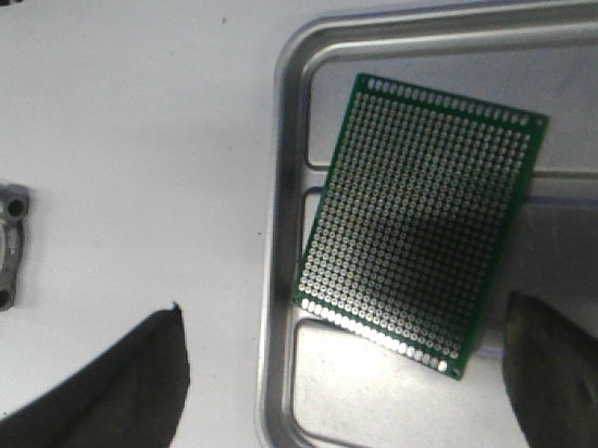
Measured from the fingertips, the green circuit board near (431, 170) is 6.8 cm away.
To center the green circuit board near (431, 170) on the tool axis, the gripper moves 2.6 cm to the right and 2.0 cm up.
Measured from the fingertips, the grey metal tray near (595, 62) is 10.3 cm away.
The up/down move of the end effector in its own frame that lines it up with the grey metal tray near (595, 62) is 5.3 cm up.
